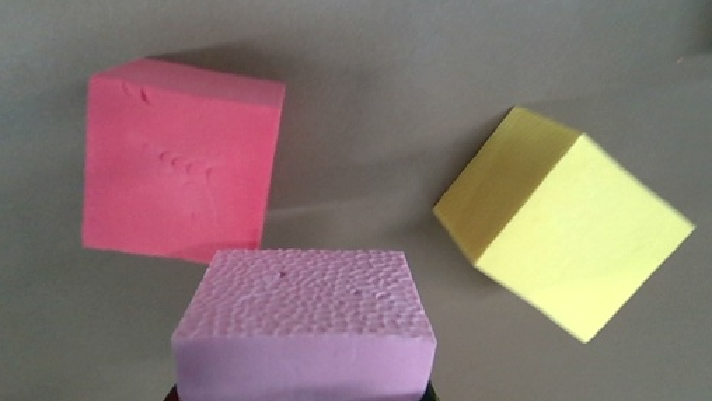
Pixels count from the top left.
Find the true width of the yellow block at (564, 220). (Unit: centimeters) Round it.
8 centimeters
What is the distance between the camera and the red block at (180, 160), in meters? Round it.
0.18 meters
